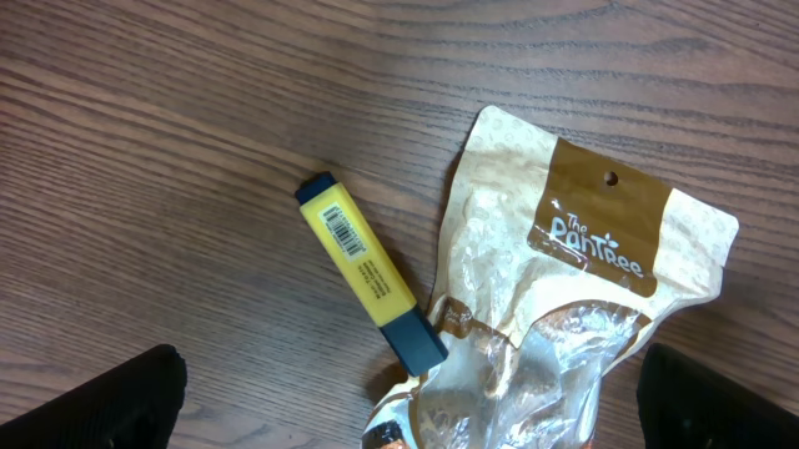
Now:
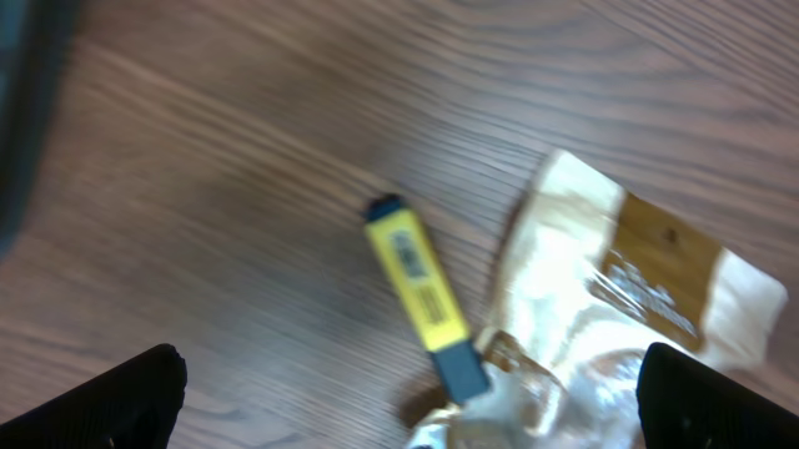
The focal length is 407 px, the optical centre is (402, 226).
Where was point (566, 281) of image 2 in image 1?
[507, 239]
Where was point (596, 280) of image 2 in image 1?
[537, 234]
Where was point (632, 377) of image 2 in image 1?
[587, 329]
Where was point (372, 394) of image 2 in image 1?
[334, 377]
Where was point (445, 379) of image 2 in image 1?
[399, 353]
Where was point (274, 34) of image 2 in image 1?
[177, 23]
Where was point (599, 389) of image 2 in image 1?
[557, 344]
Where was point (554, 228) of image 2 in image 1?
[488, 186]
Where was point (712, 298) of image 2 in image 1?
[660, 238]
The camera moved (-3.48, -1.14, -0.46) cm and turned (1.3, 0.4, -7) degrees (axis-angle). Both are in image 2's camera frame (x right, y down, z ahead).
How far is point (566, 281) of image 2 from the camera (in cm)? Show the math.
Same point in image 1: (507, 239)
Lens distortion: small
With the camera's turn undone = (507, 239) rotated by (-1.3, -0.4, 7) degrees = (501, 261)
Parallax in x = 501 - 566 = -65 px
Pixels from centre = 501 - 402 = 99 px
Depth = (focal length * move right - pixels from centre * move ahead) / parallax = (407 * (-3.48) - 99 * (-0.46)) / (-65) = (-1416.36 - (-45.54)) / (-65) = -1370.82 / (-65) = 21.1 cm
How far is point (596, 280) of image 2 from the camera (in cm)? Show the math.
Same point in image 1: (537, 234)
Lens distortion: small
With the camera's turn undone = (537, 234) rotated by (-1.3, -0.4, 7) degrees = (531, 259)
Parallax in x = 531 - 596 = -65 px
Pixels from centre = 531 - 402 = 129 px
Depth = (focal length * move right - pixels from centre * move ahead) / parallax = (407 * (-3.48) - 129 * (-0.46)) / (-65) = (-1416.36 - (-59.34)) / (-65) = -1357.02 / (-65) = 20.9 cm
